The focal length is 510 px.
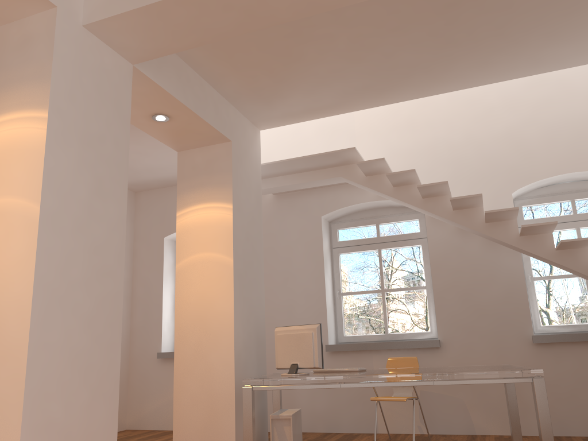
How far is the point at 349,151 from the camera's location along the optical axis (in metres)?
5.50

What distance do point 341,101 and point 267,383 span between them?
2.85 meters

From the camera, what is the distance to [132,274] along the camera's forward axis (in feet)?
24.5

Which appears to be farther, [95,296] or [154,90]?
[154,90]

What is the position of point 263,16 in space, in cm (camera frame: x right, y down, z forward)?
(-19, -128, 320)

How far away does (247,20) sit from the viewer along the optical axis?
324 centimetres

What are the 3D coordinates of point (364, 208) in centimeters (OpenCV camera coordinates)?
(93, -16, 671)

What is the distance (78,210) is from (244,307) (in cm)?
222

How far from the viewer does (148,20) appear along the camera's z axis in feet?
10.5

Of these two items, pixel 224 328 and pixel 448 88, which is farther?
pixel 448 88

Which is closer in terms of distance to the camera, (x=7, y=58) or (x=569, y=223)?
(x=7, y=58)

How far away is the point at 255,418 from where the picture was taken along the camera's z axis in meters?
4.79

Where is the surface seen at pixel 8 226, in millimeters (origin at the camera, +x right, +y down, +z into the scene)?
(-1559, 33, 2778)

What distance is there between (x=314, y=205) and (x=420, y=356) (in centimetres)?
229

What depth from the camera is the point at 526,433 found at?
17.3 feet

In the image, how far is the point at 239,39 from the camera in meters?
4.09

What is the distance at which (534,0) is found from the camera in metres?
3.77

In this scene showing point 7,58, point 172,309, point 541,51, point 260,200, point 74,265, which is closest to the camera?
point 74,265

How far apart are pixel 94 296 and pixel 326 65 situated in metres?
2.78

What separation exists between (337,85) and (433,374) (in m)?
2.74

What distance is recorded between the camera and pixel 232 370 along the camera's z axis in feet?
14.8

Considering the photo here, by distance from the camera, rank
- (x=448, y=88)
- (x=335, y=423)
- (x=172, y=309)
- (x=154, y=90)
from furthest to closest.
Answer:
(x=172, y=309), (x=335, y=423), (x=448, y=88), (x=154, y=90)

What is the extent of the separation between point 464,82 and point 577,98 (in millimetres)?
1815
